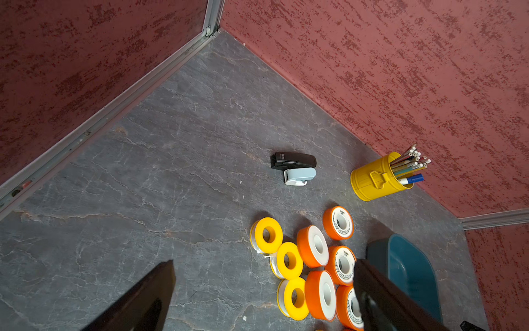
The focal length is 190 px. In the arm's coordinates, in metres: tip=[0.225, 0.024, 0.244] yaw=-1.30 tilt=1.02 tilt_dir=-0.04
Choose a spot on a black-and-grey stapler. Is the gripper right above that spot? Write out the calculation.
Black-and-grey stapler: pixel (294, 168)
Going straight down, the gripper lands at: (193, 267)
Error right in the picture ≈ 0.189 m
Error up in the picture ≈ 0.186 m
Picture right, in the arm's axes = (cos(yaw), sin(yaw)) = (cos(-1.30), sin(-1.30)) = (0.267, -0.964)
Picture up, in the arm's axes = (-sin(yaw), cos(yaw)) = (0.964, 0.267)
Move = error right × picture right + error up × picture up = 0.189 × (0.267, -0.964) + 0.186 × (0.964, 0.267) = (0.230, -0.133) m
Target = tip + move = (0.225, 0.024) + (0.230, -0.133) = (0.455, -0.109) m
Distance to move = √(0.230² + (-0.133)²) = 0.266 m
Lined up (within 0.02 m)? 0.266 ≥ 0.02, so no
